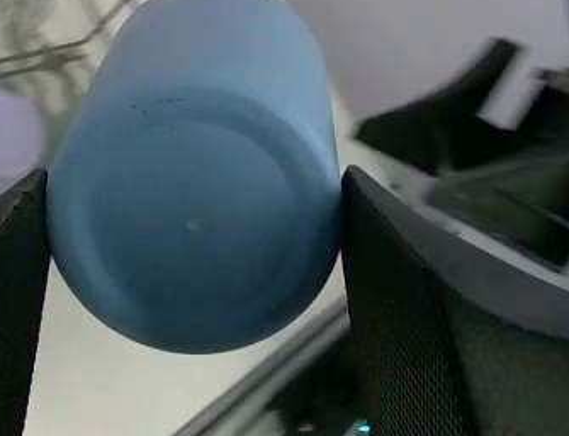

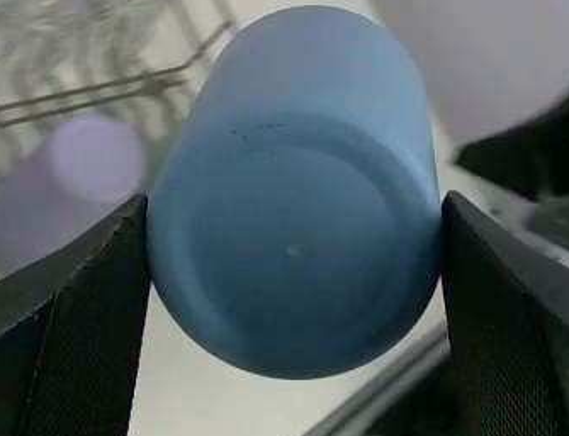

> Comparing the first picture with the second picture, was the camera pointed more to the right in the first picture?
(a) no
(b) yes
(b)
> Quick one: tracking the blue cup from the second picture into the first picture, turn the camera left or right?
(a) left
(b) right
(a)
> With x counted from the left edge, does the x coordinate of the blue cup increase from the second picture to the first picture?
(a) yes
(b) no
(b)
